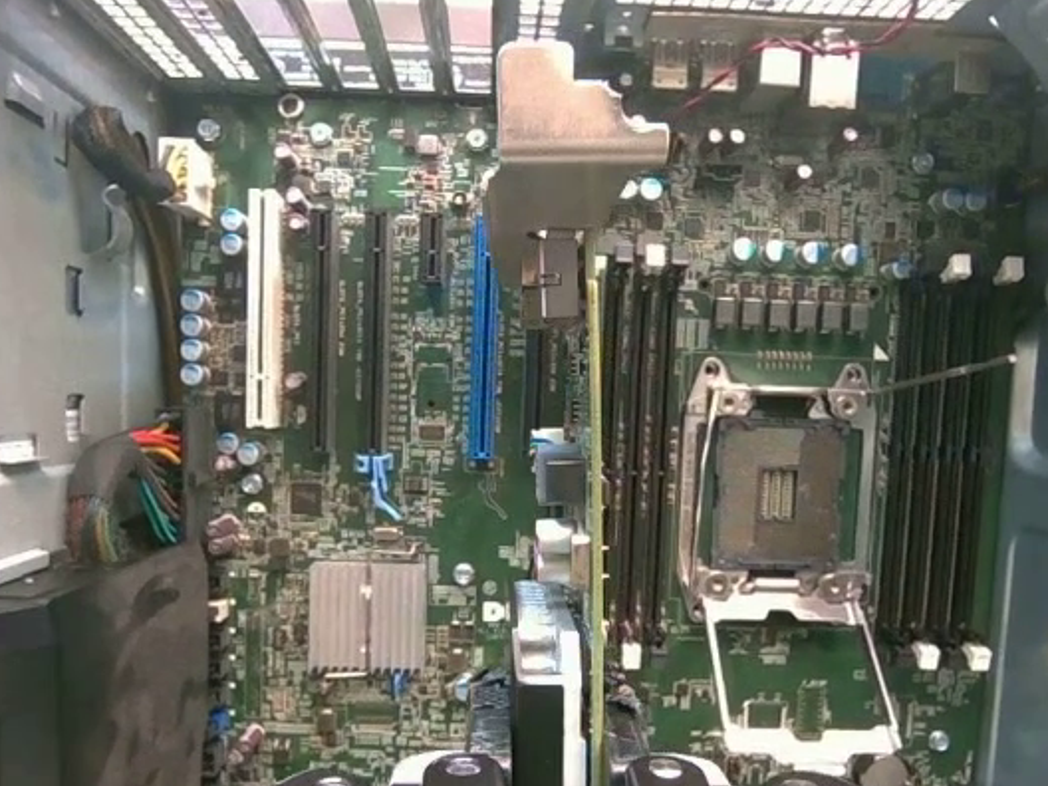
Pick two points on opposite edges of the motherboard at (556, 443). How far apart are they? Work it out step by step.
Actual span ≈ 30.4 cm
Edges: (216, 439), (998, 450)
Span in the image = √((998 − 216)² + (450 − 439)²) = 782 px
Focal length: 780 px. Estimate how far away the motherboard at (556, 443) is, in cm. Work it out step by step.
Distance from the camera = focal length × actual span / span in the image = 780 × 30.4 / 782 = 30.3 cm
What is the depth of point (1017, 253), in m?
0.299
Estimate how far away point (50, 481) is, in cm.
22.6
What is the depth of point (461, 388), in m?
0.300
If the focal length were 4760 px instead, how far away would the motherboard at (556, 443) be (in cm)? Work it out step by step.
Distance from the camera = focal length × actual span / span in the image = 4760 × 30.4 / 782 = 185.0 cm
